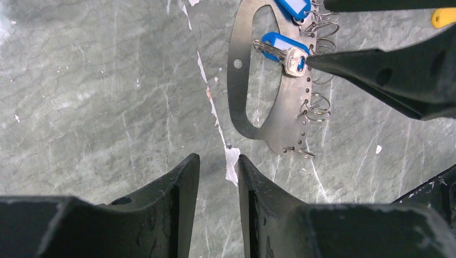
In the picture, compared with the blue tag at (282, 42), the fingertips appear lower.
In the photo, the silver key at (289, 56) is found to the right of the gripper.
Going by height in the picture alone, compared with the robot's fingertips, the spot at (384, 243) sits lower.
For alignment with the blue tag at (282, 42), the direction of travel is right.
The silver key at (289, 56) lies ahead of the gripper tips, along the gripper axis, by 0.095m.
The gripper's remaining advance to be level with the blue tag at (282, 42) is 0.102m.
